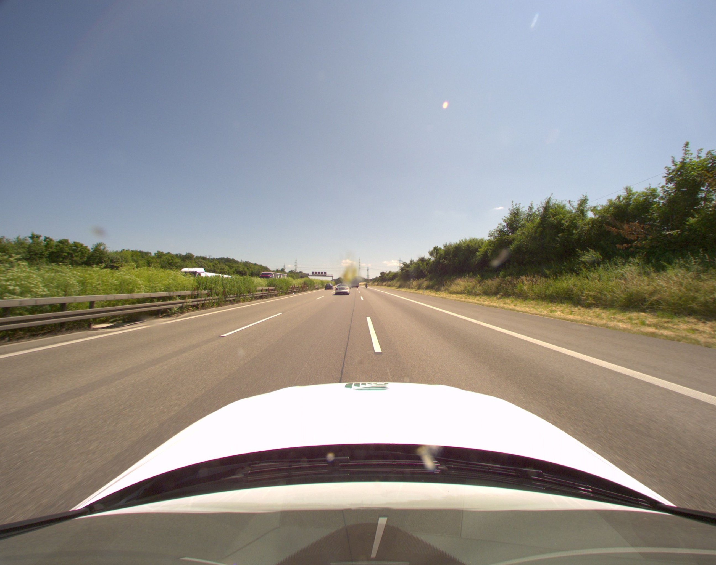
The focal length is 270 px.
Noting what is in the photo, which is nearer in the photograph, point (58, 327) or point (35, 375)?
point (35, 375)

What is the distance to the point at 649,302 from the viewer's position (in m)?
10.6

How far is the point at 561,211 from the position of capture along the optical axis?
782 inches

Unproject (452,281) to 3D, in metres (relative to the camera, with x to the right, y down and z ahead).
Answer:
(11.55, 0.05, 34.63)

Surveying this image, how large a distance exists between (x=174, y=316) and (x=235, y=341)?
25.6 ft

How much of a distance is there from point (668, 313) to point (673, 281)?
1.80m

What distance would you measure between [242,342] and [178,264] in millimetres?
57178

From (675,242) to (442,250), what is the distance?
1357 inches

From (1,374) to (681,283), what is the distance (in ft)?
61.8

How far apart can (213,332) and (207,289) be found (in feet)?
29.4

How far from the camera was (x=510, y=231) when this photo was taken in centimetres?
2822

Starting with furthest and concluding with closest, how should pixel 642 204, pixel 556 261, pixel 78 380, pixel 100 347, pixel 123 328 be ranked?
pixel 556 261 > pixel 642 204 > pixel 123 328 > pixel 100 347 > pixel 78 380

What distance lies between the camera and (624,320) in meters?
10.4

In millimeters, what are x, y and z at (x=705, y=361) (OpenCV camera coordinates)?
(6312, 1469, 4939)

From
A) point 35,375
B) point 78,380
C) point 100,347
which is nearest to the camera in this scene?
point 78,380

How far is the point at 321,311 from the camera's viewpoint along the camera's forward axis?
48.8 feet

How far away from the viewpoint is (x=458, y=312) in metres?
13.1

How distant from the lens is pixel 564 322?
9859 mm

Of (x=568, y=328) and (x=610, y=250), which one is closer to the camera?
(x=568, y=328)

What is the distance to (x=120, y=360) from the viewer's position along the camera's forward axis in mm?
5528

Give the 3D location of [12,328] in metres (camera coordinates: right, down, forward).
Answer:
(-8.88, 1.20, 6.78)

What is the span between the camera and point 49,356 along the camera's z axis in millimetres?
5919

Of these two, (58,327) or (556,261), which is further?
(556,261)
